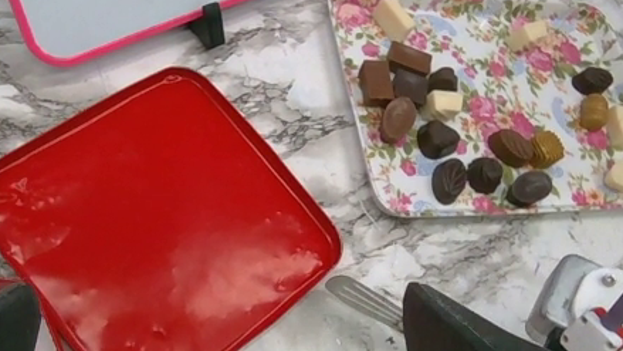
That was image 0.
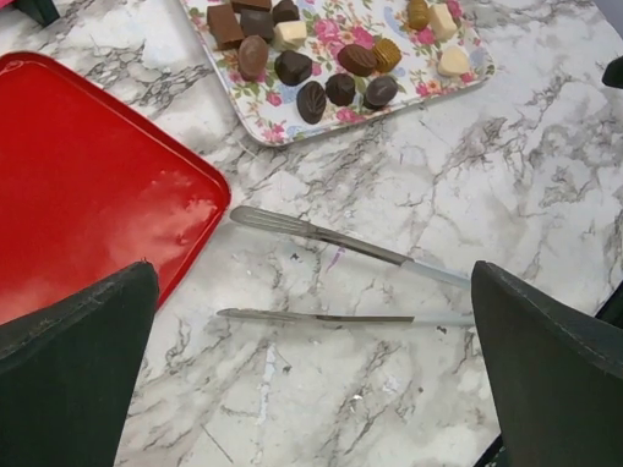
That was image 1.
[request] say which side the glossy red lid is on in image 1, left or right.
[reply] Left
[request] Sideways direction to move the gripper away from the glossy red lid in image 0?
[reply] Right
